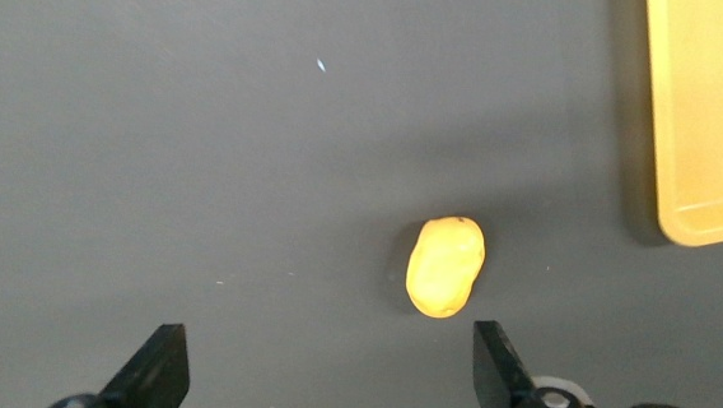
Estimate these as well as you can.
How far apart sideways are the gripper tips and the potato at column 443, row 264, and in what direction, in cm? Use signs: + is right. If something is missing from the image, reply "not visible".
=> 7.8
